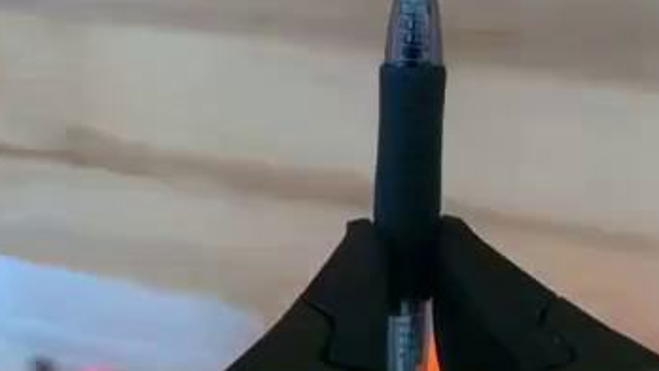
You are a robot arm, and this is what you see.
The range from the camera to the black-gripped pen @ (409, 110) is 93mm.
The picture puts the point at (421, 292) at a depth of 99mm.
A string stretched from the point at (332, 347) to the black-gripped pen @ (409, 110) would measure 41mm.
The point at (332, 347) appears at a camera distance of 64mm.
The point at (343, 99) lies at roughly 158mm from the camera.
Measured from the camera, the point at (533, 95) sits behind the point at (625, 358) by 88mm.
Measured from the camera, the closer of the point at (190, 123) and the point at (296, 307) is the point at (296, 307).
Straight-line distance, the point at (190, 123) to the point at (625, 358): 133mm.
